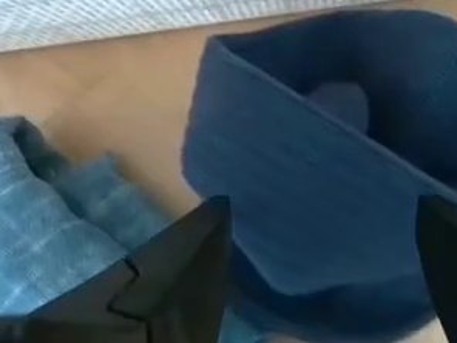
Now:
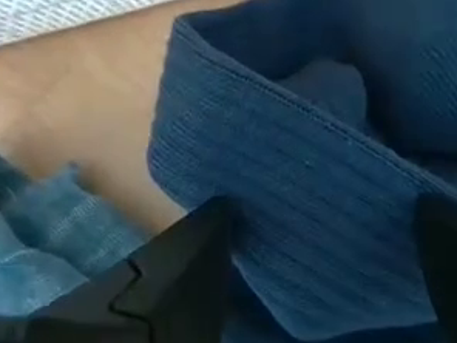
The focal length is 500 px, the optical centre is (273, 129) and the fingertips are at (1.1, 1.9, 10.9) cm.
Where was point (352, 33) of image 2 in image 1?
[361, 61]
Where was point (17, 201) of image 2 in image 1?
[61, 179]
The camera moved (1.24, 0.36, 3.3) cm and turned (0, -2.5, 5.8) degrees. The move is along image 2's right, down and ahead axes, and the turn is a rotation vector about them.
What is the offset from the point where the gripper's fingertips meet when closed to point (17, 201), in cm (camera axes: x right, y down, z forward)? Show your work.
Match in image 1: (61, 179)
Lens distortion: small
Without the rotation = (61, 179) rotated by (0, 2.5, -5.8) degrees = (92, 198)
Shift in x = 92 − 17 = 75 px
Pixels from centre = 92 − 273 = -181 px
Depth = (focal length × move right − pixels from centre × move ahead) / shift = (500 × 1.24 − (-181) × 3.3) / 75 = (620 − (-597.3)) / 75 = 1217.3 / 75 = 16.2 cm
Right of the camera = (x − centre x) × depth / focal length = (17 − 273) × 16.2 / 500 = -8.3 cm
Down from the camera = (y − centre y) × depth / focal length = (201 − 129) × 16.2 / 500 = 2.3 cm
From the fingertips = (right, down, depth) − fingertips = (-8.3, 2.3, 16.2) − (1.1, 1.9, 10.9) = (-9.4, 0.4, 5.3) cm
Between the fingers? no
